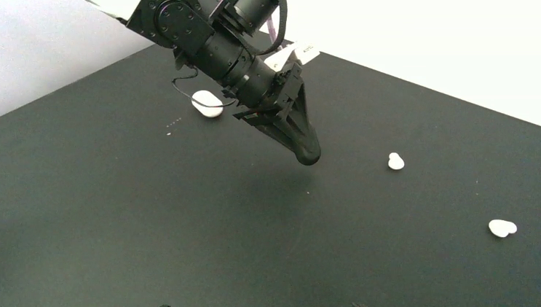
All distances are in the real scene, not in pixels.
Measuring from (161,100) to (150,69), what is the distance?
0.120 m

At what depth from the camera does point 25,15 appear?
0.548 m

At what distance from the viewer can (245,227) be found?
394 mm

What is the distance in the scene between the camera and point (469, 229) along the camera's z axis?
0.405 m

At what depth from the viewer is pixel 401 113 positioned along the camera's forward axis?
56.7 centimetres

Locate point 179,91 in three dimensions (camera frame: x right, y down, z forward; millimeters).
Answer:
(-174, -118, 592)

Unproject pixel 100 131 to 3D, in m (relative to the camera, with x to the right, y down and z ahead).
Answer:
(-0.284, -0.037, 0.511)

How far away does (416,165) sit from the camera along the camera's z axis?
1.571ft

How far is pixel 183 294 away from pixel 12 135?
1.365 ft

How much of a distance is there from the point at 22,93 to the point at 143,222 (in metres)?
0.442

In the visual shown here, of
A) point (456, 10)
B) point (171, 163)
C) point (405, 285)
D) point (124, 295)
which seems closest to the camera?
point (124, 295)

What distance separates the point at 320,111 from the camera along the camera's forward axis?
565 millimetres

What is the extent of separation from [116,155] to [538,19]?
2.214 feet

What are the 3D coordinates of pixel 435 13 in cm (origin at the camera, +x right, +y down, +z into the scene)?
(29.1, -24.7, 56.2)

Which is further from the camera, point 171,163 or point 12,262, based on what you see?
point 171,163

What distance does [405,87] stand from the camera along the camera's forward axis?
62.5cm

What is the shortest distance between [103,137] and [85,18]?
0.316m

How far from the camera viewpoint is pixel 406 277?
0.358 metres

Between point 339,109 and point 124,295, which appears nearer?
point 124,295

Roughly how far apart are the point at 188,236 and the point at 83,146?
248 mm

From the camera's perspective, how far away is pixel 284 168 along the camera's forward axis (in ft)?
1.532

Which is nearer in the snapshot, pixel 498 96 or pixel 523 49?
pixel 523 49

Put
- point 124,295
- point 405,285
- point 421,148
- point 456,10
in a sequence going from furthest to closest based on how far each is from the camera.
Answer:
point 456,10, point 421,148, point 405,285, point 124,295
